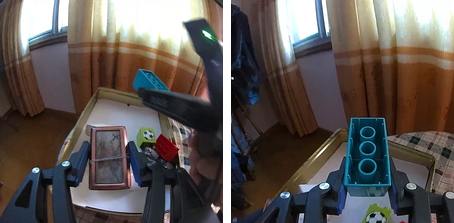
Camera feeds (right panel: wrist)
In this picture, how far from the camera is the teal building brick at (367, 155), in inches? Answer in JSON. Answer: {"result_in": 3.6}
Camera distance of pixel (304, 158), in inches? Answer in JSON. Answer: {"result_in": 44.4}
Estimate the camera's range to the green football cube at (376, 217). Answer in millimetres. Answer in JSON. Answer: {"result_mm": 125}
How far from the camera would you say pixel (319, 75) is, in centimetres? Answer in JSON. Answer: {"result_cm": 99.9}
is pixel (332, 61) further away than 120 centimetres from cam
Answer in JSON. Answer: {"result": false}
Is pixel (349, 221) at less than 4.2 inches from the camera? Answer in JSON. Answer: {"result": false}
